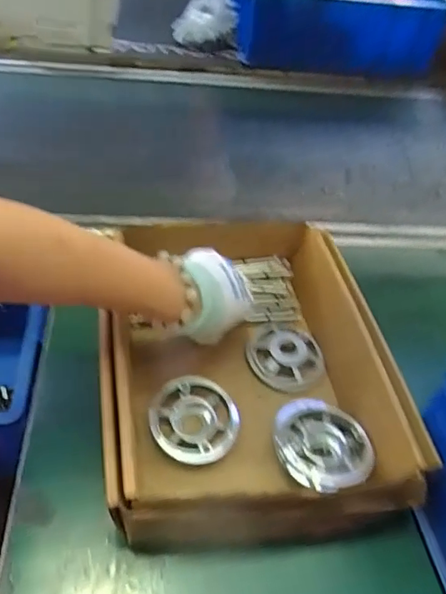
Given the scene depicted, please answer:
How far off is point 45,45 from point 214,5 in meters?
1.754

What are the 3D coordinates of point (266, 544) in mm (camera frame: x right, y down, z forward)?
(36, 207, 436)

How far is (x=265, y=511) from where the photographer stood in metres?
0.391

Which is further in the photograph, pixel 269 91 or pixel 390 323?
pixel 269 91

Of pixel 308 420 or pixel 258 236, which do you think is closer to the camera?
pixel 308 420

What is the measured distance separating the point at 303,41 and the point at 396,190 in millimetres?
424

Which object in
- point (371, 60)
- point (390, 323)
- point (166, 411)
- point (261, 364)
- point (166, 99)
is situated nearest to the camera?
point (166, 411)

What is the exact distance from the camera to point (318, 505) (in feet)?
1.307

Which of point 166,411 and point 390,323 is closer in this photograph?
point 166,411

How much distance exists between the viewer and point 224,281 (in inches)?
19.08

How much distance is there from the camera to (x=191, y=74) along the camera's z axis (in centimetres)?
97.8

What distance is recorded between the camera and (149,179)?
2.417 ft

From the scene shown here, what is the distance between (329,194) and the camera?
768 millimetres

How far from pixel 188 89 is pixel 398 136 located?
408mm

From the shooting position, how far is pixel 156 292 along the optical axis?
39.0 centimetres

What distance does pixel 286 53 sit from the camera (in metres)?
1.005

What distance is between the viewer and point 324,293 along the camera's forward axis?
1.833ft

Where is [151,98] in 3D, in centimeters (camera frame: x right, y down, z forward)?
(-13.4, -37.3, 90.3)

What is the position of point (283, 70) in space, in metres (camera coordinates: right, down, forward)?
(0.128, -0.479, 1.020)

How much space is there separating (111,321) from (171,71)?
0.735 meters

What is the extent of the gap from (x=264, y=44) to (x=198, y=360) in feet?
2.473

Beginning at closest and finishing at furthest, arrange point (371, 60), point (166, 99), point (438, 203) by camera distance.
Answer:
point (438, 203) < point (166, 99) < point (371, 60)

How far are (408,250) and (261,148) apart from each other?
0.914 feet
